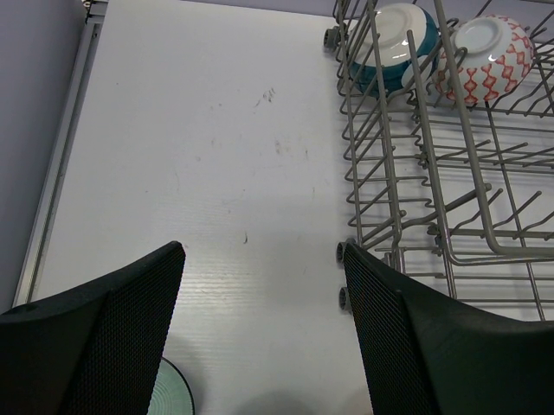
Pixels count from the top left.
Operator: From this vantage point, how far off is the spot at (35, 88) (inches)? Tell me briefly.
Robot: From the viewpoint of this photo, the spot at (35, 88) is 16.5 inches away.
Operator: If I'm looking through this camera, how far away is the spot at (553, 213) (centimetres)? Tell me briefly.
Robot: The depth of the spot at (553, 213) is 45.3 centimetres.
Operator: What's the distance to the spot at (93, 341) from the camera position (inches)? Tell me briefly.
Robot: Along the camera's viewing axis, the spot at (93, 341) is 3.1 inches out.
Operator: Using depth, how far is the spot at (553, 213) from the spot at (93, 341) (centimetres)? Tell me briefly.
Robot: Measured point to point, the spot at (553, 213) and the spot at (93, 341) are 56.2 centimetres apart.
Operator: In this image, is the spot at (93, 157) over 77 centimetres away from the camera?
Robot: No
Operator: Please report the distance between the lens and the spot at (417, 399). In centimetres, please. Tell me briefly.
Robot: The spot at (417, 399) appears at a camera distance of 7.5 centimetres.
